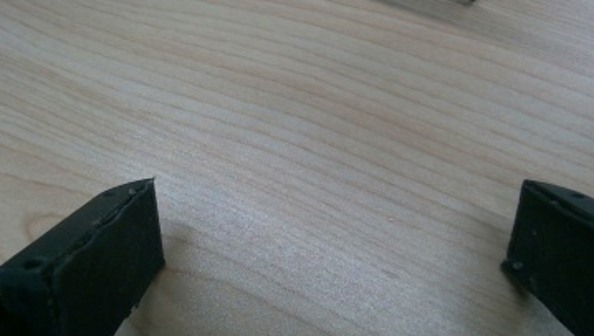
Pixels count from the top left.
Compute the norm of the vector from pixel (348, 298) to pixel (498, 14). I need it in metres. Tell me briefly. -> About 0.126 m.
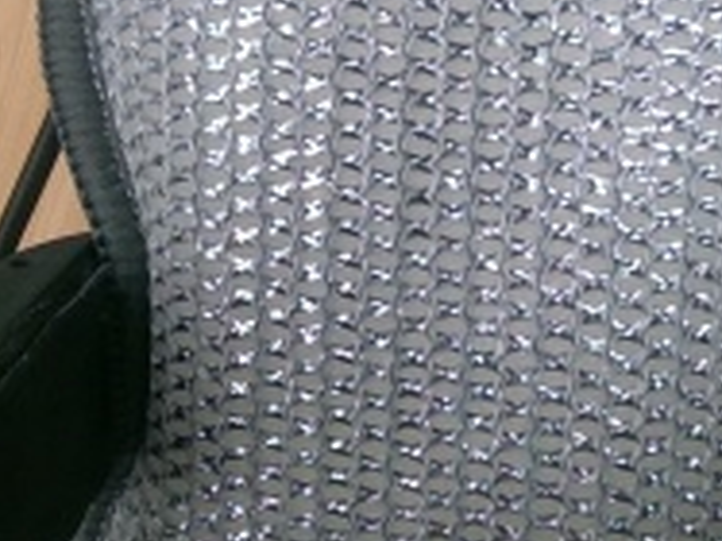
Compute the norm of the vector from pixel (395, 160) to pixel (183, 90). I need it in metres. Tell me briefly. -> About 0.021 m.
